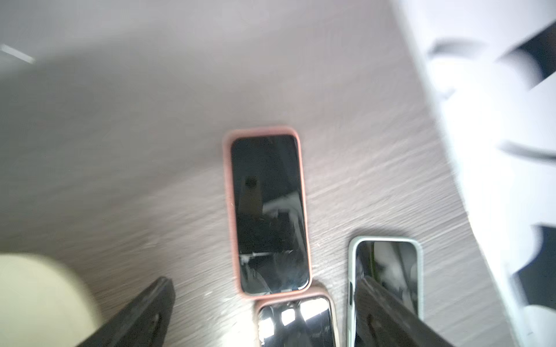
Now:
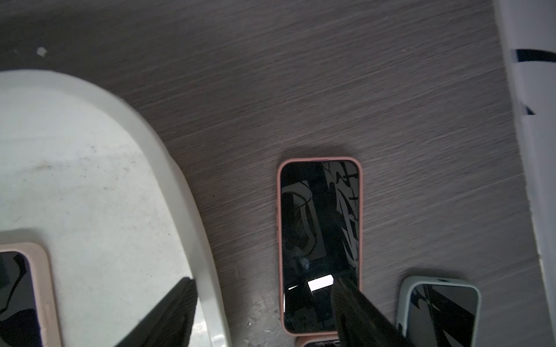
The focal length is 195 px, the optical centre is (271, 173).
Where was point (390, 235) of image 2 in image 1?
[333, 199]
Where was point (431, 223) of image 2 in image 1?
[370, 187]
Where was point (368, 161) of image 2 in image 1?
[307, 132]
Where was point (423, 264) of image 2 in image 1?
[367, 225]
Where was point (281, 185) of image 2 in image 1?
[230, 158]
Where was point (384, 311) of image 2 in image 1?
[336, 272]
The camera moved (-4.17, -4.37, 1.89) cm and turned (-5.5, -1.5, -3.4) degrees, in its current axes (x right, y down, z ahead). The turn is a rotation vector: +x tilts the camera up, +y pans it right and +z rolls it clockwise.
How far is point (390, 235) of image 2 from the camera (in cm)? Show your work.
Same point in image 1: (333, 199)
Lens distortion: small
Corrected for the turn = (333, 199) rotated by (5.5, 1.5, 3.4) degrees = (337, 184)
Shift in x = 337 - 390 = -53 px
Pixels from centre = 337 - 271 = 66 px
Depth = (focal length * move right - pixels from centre * move ahead) / shift = (195 * (-4.17) - 66 * 1.89) / (-53) = (-813.15 - 124.74) / (-53) = -937.89 / (-53) = 17.7 cm
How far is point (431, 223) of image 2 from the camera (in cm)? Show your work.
Same point in image 1: (370, 187)
Lens distortion: small
Corrected for the turn = (370, 187) rotated by (5.5, 1.5, 3.4) degrees = (376, 174)
Shift in x = 376 - 431 = -55 px
Pixels from centre = 376 - 271 = 105 px
Depth = (focal length * move right - pixels from centre * move ahead) / shift = (195 * (-4.17) - 105 * 1.89) / (-55) = (-813.15 - 198.45) / (-55) = -1011.6 / (-55) = 18.4 cm
